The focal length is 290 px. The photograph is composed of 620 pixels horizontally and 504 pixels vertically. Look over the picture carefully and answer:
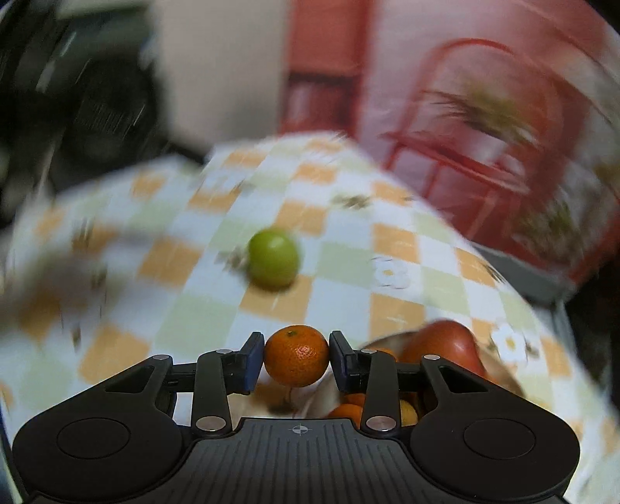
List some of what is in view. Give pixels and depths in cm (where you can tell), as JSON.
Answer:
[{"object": "fruit bowl", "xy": [372, 341]}, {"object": "green fruit", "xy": [274, 259], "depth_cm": 22.9}, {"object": "red apple", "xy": [442, 345], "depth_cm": 15.9}, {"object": "small orange mandarin", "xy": [297, 361], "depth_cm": 12.3}]

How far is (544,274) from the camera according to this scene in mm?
767

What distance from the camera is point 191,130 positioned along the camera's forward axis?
3.608 feet

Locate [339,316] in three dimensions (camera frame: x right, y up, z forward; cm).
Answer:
(3.6, -3.8, 23.9)

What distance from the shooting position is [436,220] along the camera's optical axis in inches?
14.03

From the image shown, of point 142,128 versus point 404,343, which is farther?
point 404,343

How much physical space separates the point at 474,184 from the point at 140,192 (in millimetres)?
785

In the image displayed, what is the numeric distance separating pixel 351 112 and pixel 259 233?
56.1 cm

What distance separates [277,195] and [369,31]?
1.647 feet

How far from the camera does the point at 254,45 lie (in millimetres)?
793

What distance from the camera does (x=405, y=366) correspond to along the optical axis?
90 millimetres

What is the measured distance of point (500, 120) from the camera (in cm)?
51.5

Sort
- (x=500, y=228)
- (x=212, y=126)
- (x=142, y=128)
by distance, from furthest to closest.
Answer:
(x=212, y=126)
(x=500, y=228)
(x=142, y=128)

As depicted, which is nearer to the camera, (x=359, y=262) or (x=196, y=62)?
(x=359, y=262)

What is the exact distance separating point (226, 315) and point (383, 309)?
13.5cm

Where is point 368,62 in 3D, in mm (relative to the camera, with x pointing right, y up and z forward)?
(167, 486, 529)

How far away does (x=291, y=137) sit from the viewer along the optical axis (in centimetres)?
47.7

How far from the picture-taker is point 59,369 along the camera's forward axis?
16.9 cm
